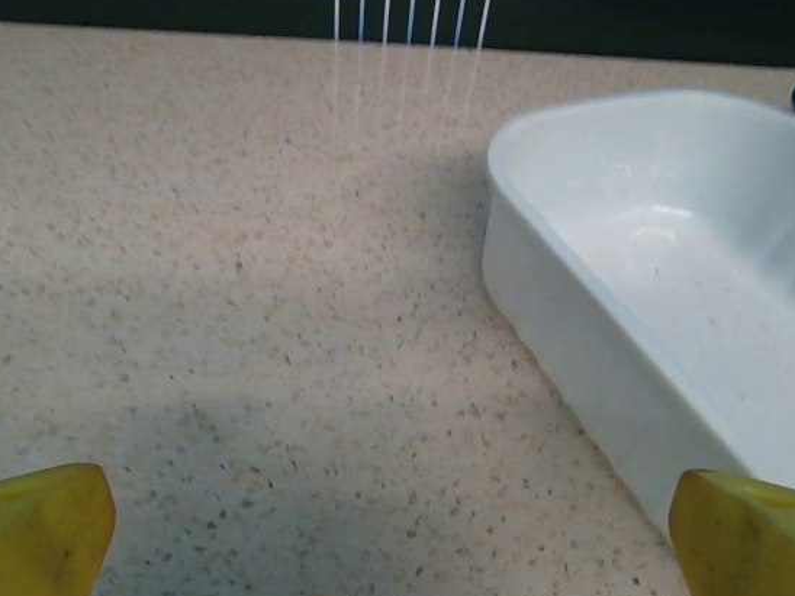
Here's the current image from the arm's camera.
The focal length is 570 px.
If I wanted my jaws lined up with the white tray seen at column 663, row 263, how far would I slide sideways? [mm] No need to be exact. Number only. Positive means right.
+130
Still short of the white tray after the jaws advance 440 mm straight ahead?
no
